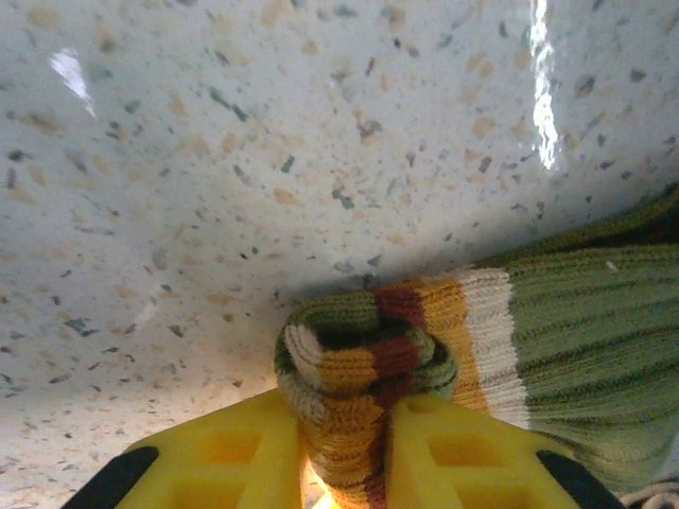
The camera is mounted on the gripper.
> Distance of point (599, 443) from camera < 0.052 meters? Return a boolean.
false
> Of the two, point (629, 454) and point (370, 223), which is closest to the camera?
point (370, 223)
> How much distance separates the camera from point (472, 250)? Answer in m.
0.086
> Let me know how far beyond point (419, 248) point (18, 488) sits along the viewing direction. Answer in m.
0.027
> Point (175, 451) — depth? Answer in m.
0.062
